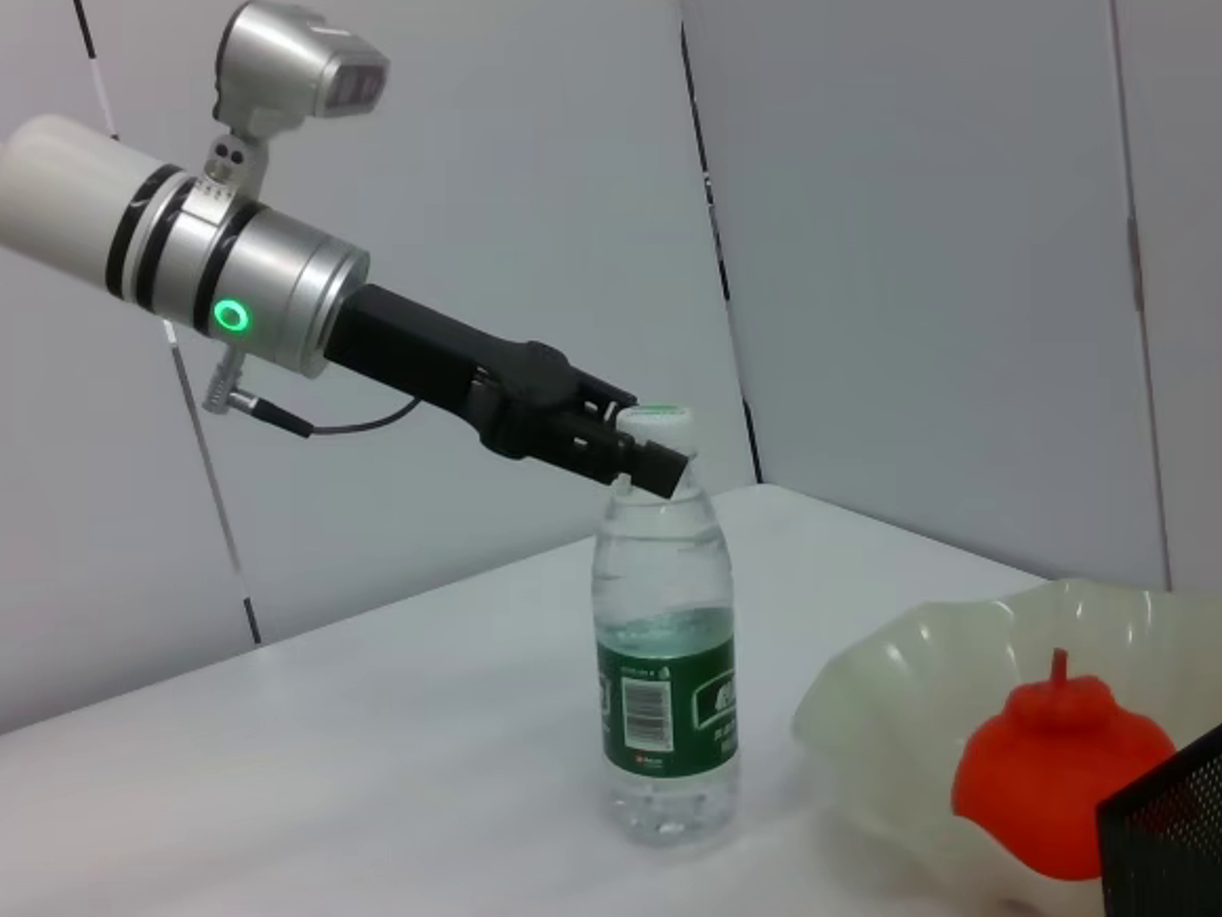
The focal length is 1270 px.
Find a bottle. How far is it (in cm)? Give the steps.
Position in the image: (661, 558)
Opposite edges: (657, 406), (670, 841)
Span in the image = √((670 − 657)² + (841 − 406)²) = 435 px
True span ≈ 18.8 cm
Distance = focal length × true span ÷ span in the image = 1270 × 18.8 ÷ 435 = 54.9 cm
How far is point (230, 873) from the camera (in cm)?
60.2
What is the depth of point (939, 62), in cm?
71.7
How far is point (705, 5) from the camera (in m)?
0.917
